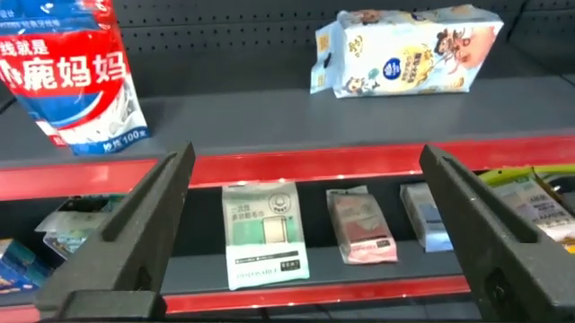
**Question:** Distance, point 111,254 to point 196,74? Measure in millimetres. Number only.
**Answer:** 490

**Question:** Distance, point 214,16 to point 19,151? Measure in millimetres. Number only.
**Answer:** 372

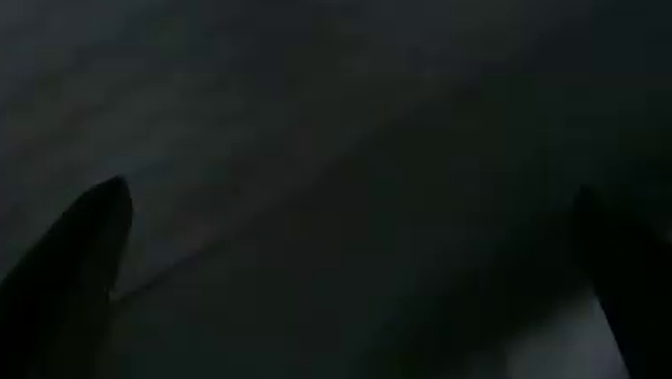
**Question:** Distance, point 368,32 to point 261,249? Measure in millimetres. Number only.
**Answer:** 151

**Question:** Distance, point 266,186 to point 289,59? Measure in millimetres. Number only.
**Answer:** 89

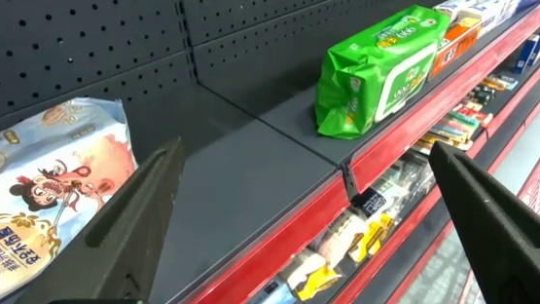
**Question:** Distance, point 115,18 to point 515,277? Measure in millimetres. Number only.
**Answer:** 497

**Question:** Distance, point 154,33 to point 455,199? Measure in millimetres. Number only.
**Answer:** 478

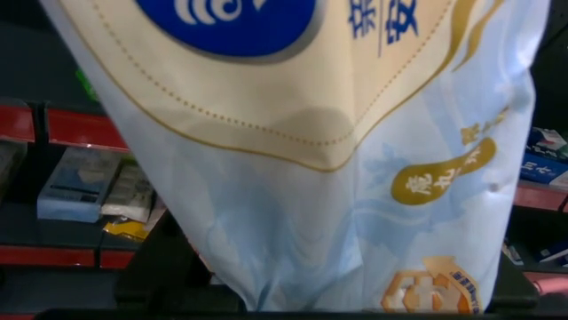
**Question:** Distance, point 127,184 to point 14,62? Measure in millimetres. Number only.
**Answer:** 400

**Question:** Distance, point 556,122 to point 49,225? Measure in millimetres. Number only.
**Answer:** 1349

